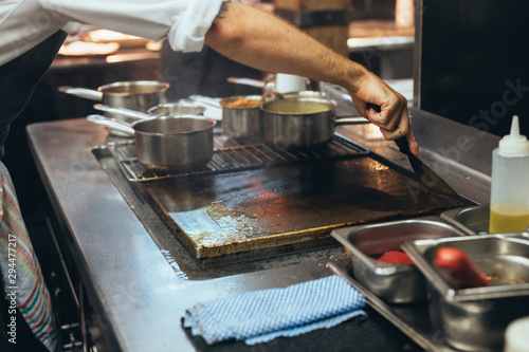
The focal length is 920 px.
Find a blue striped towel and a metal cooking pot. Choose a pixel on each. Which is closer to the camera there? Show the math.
Blue striped towel: pixel (275, 311), depth ~ 142.6 cm
Metal cooking pot: pixel (168, 140), depth ~ 196.2 cm
Compare the depths: 142.6 < 196.2
Answer: blue striped towel
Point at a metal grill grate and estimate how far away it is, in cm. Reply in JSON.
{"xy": [232, 158], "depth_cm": 214.0}
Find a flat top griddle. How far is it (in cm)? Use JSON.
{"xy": [286, 204], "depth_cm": 180.3}
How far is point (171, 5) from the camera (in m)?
1.632
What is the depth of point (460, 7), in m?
1.973
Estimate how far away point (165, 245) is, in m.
1.690
